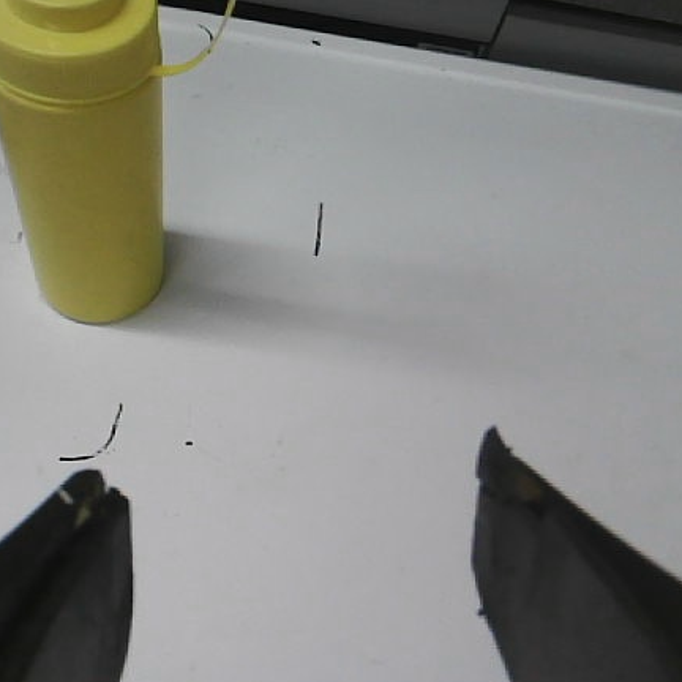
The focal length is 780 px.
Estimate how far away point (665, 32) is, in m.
0.505
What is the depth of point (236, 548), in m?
0.333
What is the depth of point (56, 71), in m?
0.250
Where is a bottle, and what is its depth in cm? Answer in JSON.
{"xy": [63, 18], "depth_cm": 24.6}
